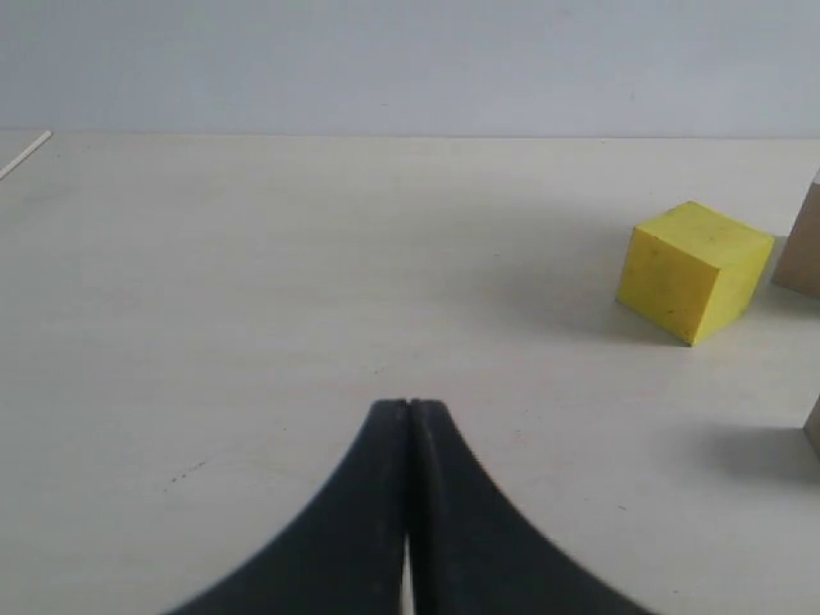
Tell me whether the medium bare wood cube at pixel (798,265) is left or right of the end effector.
right
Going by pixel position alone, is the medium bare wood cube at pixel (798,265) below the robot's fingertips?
no
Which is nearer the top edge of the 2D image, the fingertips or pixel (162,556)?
the fingertips
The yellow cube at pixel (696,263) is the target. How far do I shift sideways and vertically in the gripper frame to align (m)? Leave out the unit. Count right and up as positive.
0.168, -0.051
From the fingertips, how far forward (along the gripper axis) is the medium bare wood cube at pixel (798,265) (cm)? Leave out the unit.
31.2
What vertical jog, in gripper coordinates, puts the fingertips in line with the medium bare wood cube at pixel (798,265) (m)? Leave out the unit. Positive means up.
-0.073
